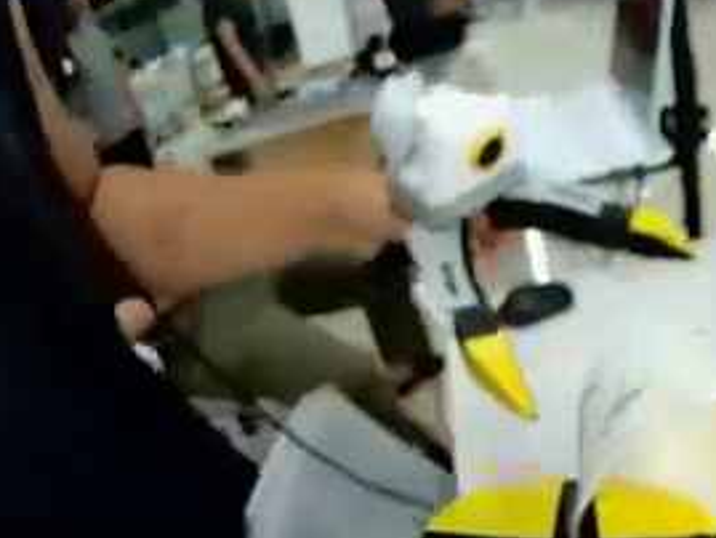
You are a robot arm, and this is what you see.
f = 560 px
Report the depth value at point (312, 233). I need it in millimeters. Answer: The camera is separated from point (312, 233) by 409 millimetres.
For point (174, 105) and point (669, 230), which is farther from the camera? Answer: Checking point (174, 105) against point (669, 230), the farther from the camera turns out to be point (174, 105).
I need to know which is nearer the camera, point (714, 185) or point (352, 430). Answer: When point (714, 185) and point (352, 430) are compared by distance to the camera, the closer is point (352, 430).
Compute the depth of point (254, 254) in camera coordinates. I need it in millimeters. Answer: From where the picture was taken, point (254, 254) is about 432 millimetres away.
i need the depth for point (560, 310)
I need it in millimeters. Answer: The distance from the camera to point (560, 310) is 657 millimetres.
